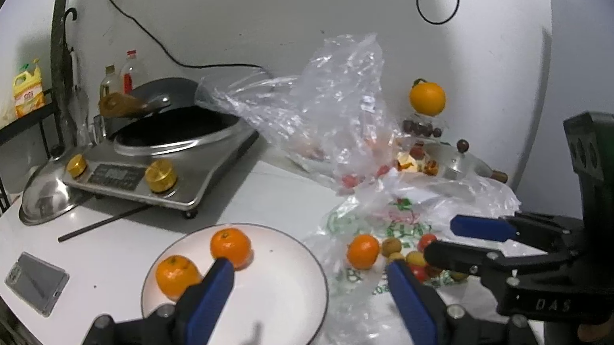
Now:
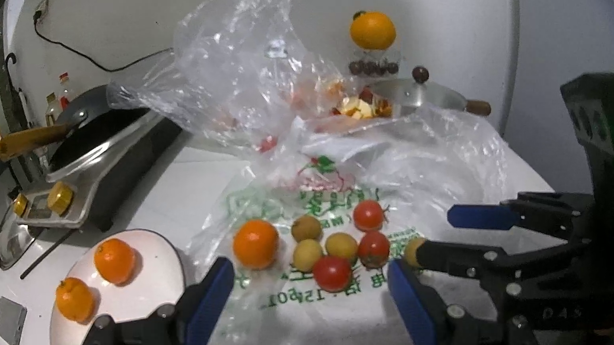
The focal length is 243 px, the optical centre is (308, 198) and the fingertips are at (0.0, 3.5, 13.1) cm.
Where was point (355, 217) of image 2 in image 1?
[420, 243]
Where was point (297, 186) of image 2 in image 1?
[383, 216]
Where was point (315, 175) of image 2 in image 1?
[395, 210]
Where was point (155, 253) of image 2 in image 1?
[271, 248]
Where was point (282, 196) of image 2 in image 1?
[372, 222]
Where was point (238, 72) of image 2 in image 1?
[338, 116]
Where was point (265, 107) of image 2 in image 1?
[354, 150]
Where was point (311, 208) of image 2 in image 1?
[388, 234]
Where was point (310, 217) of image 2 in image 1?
[396, 239]
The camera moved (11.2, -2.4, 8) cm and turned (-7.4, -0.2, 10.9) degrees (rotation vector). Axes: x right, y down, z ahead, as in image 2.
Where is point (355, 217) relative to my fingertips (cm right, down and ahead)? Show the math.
In image 1: (420, 243)
Lens distortion: too large to triangulate
Estimated depth ≈ 21.5 cm
Right of the camera = (x - centre x) * depth / focal length = (355 - 308) * 21.5 / 243 = 4.2 cm
Down from the camera = (y - centre y) * depth / focal length = (217 - 198) * 21.5 / 243 = 1.7 cm
Offset = (right, down, depth) - fingertips = (4.2, 1.7, 21.5) - (0.0, 3.5, 13.1) = (4.2, -1.8, 8.4) cm
Between the fingers? no
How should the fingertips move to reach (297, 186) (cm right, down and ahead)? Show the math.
In image 1: (383, 216)
Lens distortion: small
Corrected for the turn = (383, 216) rotated by (7.4, 0.2, -10.9) degrees = (383, 170)
Parallax in x = 383 - 297 = 86 px
Pixels from centre = 383 - 308 = 75 px
Depth = (focal length * move right - pixels from centre * move ahead) / parallax = (243 * 11.2 - 75 * 8) / 86 = (2721.6 - 600) / 86 = 2121.6 / 86 = 24.7 cm
Right of the camera = (x - centre x) * depth / focal length = (297 - 308) * 24.7 / 243 = -1.1 cm
Down from the camera = (y - centre y) * depth / focal length = (186 - 198) * 24.7 / 243 = -1.2 cm
Offset = (right, down, depth) - fingertips = (-1.1, -1.2, 24.7) - (0.0, 3.5, 13.1) = (-1.1, -4.7, 11.6) cm
Between the fingers? no
